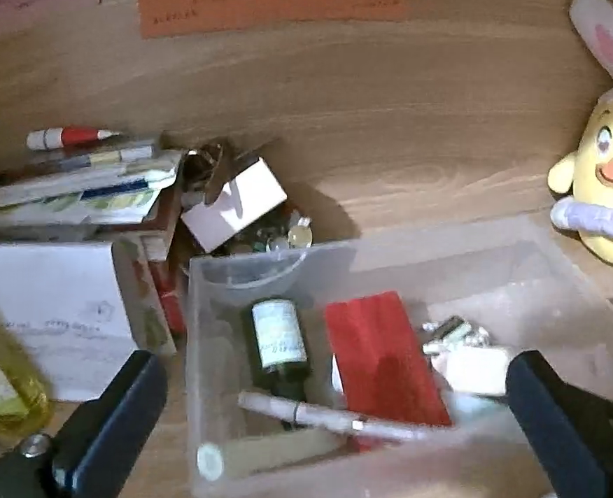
pixel (241, 366) z distance from camera: 0.302 m
measured depth of pixel (15, 350): 0.243 m
distance from camera to pixel (418, 475): 0.199 m
